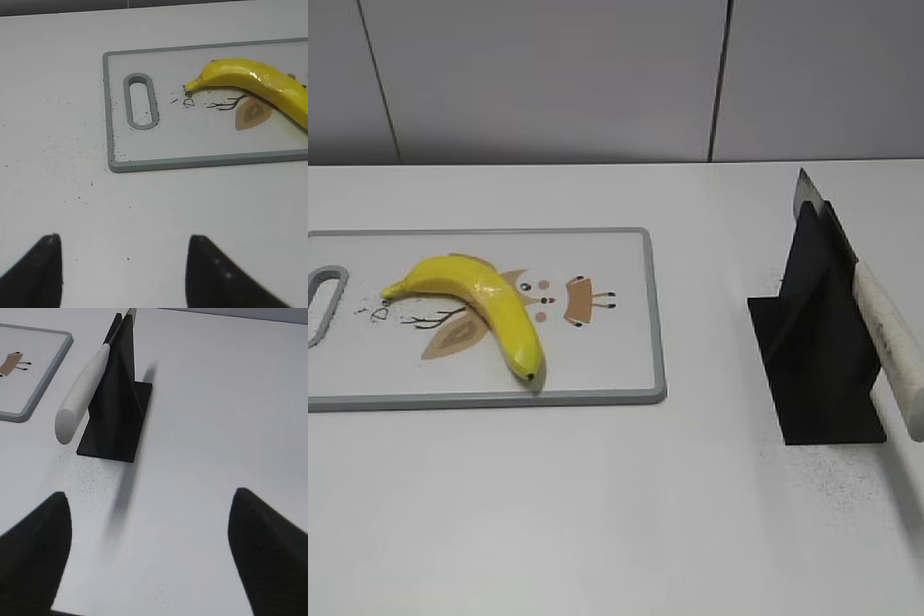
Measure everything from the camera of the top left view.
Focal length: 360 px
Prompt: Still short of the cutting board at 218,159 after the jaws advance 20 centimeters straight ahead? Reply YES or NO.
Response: YES

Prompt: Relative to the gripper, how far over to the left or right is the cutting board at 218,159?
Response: right by 11.2 centimeters

